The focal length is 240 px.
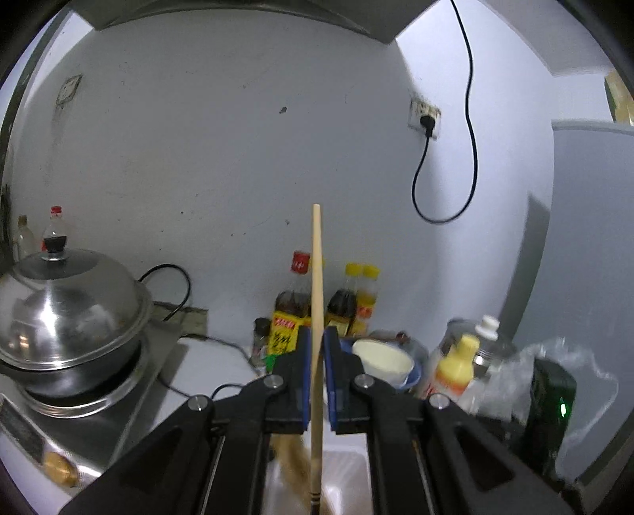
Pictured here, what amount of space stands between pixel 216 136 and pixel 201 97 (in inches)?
4.24

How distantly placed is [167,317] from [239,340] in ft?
0.600

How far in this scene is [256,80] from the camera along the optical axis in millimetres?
391

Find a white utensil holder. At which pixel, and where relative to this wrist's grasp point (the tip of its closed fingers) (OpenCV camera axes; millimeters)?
(345, 472), offset (38, 207, 84)

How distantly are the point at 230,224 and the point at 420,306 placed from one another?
0.524 m

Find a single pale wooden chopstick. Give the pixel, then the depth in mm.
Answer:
(316, 257), 164 mm

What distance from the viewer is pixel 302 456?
194 mm

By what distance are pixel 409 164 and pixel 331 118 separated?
0.210 meters

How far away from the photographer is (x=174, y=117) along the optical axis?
1.251ft

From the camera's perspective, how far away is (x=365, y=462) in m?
0.195

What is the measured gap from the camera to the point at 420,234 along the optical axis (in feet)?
1.828

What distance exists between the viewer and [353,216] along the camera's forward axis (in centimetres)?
51.8

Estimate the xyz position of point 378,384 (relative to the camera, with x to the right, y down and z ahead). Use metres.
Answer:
(0.023, 0.041, 0.077)

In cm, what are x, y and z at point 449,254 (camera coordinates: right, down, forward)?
(37.1, -4.4, 58.9)

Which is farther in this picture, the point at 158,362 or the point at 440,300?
the point at 440,300

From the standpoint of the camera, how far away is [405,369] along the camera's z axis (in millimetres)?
379

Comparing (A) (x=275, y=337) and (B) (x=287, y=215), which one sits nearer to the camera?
(A) (x=275, y=337)

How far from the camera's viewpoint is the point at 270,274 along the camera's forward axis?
523 millimetres

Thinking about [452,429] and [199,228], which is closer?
[452,429]
